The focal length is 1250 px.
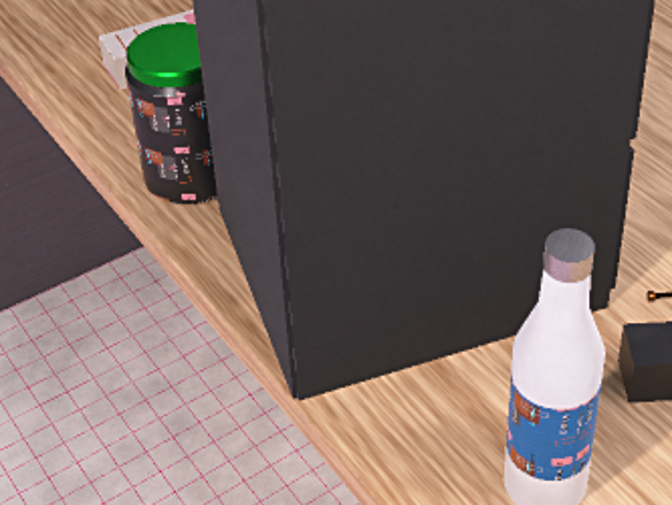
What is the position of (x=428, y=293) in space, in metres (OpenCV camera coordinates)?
(0.070, 0.031, 0.941)

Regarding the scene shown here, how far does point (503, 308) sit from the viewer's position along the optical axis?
980 mm

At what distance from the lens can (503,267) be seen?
0.95 meters

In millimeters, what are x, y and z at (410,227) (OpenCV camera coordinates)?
(53, -18, 888)

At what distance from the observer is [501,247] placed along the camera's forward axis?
3.062 feet

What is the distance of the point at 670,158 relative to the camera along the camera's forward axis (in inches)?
45.64

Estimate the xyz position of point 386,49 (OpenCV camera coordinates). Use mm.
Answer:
(31, -127, 776)

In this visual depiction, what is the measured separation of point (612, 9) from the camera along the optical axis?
2.667 feet

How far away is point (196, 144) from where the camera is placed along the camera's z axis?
42.90 inches

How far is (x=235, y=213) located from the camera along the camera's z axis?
1.04m

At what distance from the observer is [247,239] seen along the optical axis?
100.6 cm

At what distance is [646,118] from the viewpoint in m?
1.21
